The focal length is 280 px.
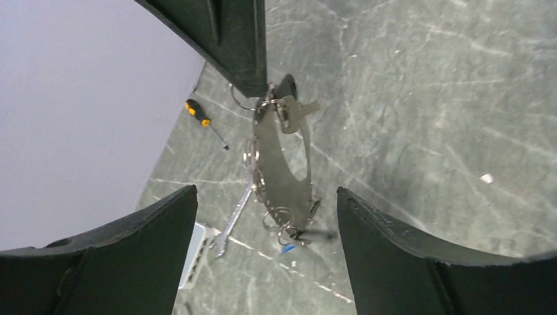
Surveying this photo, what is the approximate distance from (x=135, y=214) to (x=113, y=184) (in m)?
0.606

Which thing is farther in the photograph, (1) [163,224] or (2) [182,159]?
(2) [182,159]

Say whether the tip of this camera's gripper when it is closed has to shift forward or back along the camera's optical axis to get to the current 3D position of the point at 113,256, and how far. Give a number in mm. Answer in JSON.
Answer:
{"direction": "back", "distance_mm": 76}

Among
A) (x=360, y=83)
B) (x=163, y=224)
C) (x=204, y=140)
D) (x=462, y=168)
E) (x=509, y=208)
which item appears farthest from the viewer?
(x=204, y=140)

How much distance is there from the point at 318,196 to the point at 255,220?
0.369 ft

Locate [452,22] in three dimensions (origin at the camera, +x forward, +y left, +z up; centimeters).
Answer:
(37.8, -23.5, 18.4)

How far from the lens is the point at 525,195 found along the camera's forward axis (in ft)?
0.877

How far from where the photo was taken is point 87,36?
0.538m

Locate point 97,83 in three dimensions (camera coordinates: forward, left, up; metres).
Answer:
(0.565, 0.363, 0.154)

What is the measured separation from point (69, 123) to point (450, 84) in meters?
0.646

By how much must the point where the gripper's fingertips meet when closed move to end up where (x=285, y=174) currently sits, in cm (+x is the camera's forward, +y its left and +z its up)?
(4.1, -1.1, 0.8)

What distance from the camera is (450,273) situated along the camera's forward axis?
0.052 metres

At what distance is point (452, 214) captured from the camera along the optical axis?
0.295 metres

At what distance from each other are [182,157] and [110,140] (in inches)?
6.05

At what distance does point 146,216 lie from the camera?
100 mm

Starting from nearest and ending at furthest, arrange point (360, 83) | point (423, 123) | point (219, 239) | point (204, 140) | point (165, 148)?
point (423, 123) → point (360, 83) → point (219, 239) → point (204, 140) → point (165, 148)

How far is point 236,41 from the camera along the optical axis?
14.4cm

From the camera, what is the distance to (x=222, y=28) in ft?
0.460

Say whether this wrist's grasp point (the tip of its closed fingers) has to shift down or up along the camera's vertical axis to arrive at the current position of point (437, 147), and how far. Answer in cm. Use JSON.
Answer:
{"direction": "up", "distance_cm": 3.1}

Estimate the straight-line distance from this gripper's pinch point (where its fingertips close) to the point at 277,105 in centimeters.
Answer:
5.8

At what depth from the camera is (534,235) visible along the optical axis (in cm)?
25.3

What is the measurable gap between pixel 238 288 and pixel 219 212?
13.2 cm

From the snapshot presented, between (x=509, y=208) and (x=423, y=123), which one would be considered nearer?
(x=509, y=208)

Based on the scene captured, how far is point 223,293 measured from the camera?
0.424 m

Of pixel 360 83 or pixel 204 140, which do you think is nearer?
pixel 360 83

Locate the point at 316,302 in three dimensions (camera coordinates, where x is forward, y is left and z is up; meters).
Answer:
(0.341, -0.047, -0.173)

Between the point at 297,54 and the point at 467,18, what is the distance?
27.1 centimetres
